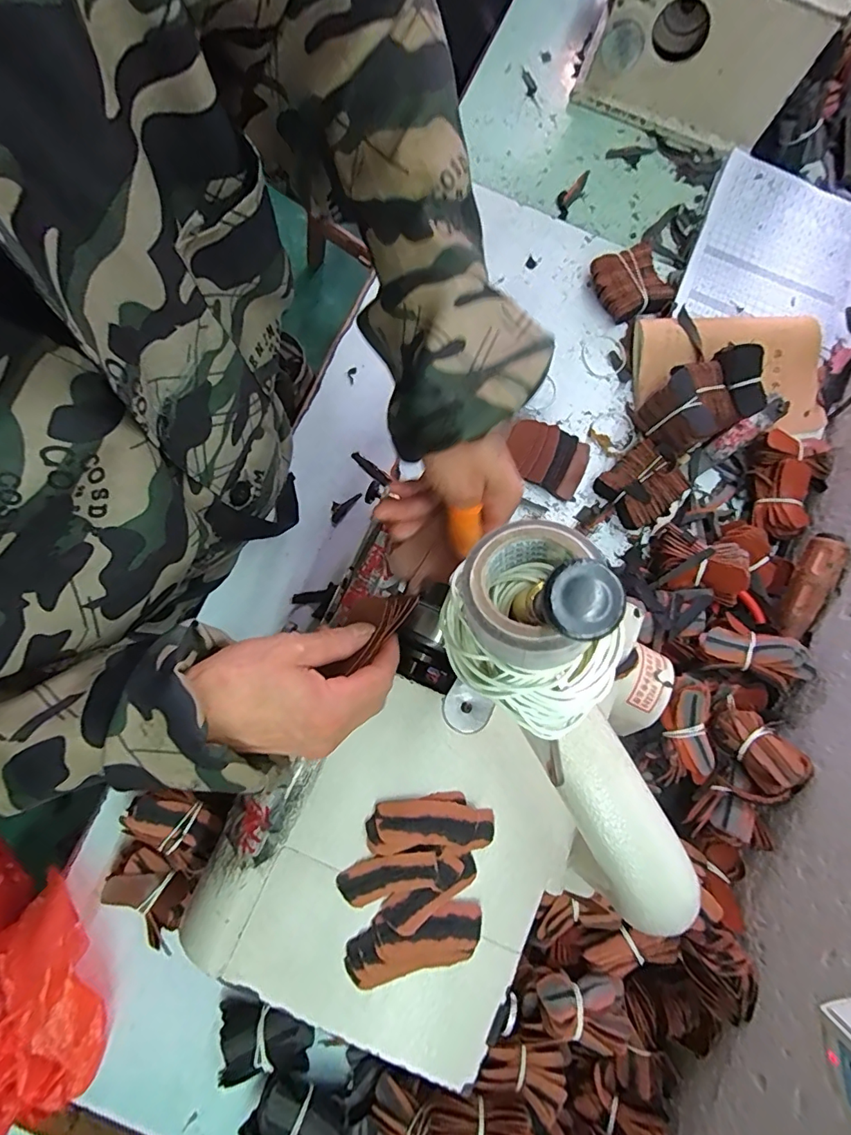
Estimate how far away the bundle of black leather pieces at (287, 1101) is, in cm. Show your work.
Endpoints: (239, 1128), (348, 1128)
Real size ~ 9.0 cm
Size in pixels = 348 - 239 = 109 px
Focal length ~ 490 px
Depth = focal length * real size / size in pixels = 490 * 9.0 / 109 = 40.5 cm
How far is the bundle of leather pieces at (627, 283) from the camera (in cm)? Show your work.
Endpoints: (623, 249), (659, 316)
Real size ~ 8.6 cm
Size in pixels = sqrt((659 - 623)**2 + (316 - 249)**2) = 76 px
Depth = focal length * real size / size in pixels = 490 * 8.6 / 76 = 55.4 cm
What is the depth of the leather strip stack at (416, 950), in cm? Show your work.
Endpoints: (344, 958), (481, 919)
Real size ~ 9.4 cm
Size in pixels = sqrt((481 - 344)**2 + (958 - 919)**2) = 142 px
Depth = focal length * real size / size in pixels = 490 * 9.4 / 142 = 32.4 cm
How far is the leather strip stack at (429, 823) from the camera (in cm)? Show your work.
Endpoints: (365, 827), (494, 818)
Real size ~ 8.7 cm
Size in pixels = sqrt((494 - 365)**2 + (827 - 818)**2) = 129 px
Depth = focal length * real size / size in pixels = 490 * 8.7 / 129 = 33.0 cm
